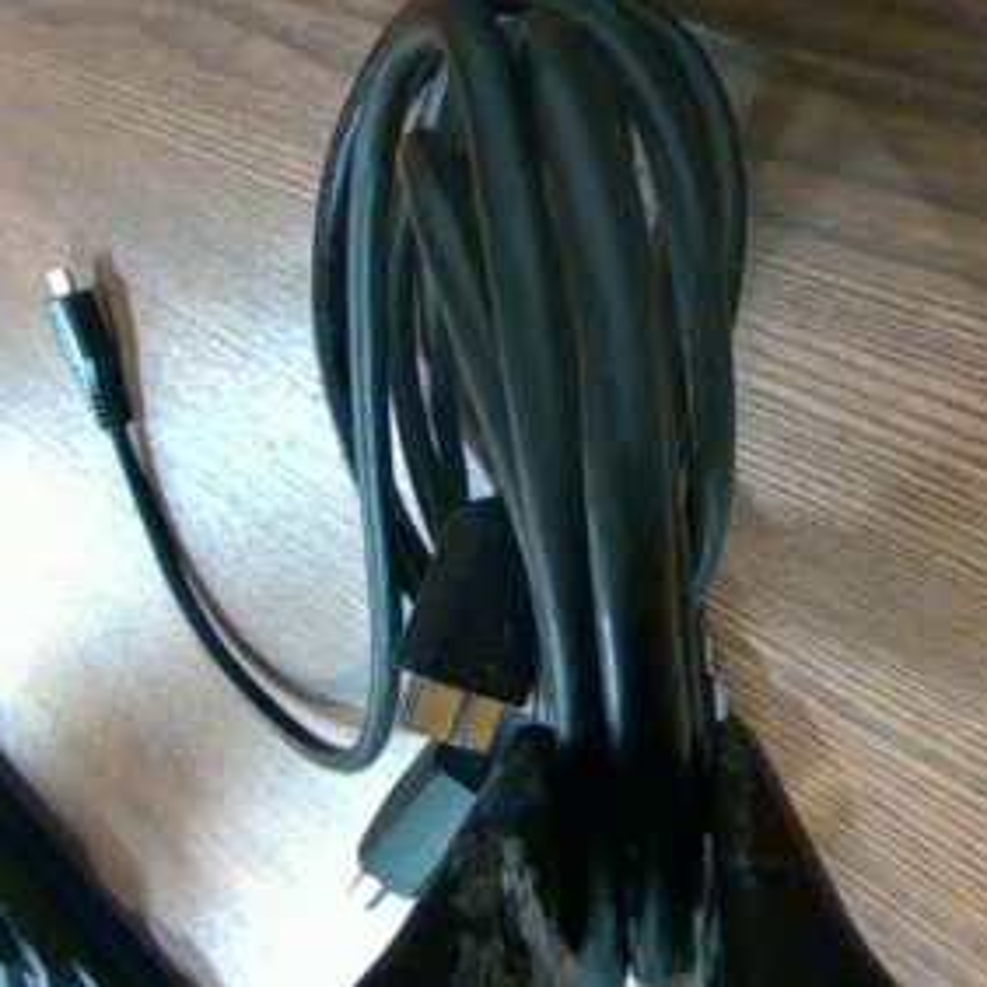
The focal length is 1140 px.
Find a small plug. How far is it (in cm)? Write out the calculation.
Pixel: (75, 306)
Opposite edges: (57, 269), (126, 422)
Apparent span = √((126 - 57)² + (422 - 269)²) = 168 px
True span ≈ 4.9 cm
Depth = focal length × true span / apparent span = 1140 × 4.9 / 168 = 33.2 cm
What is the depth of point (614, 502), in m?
0.085
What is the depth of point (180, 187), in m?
0.270
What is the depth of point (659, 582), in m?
0.086
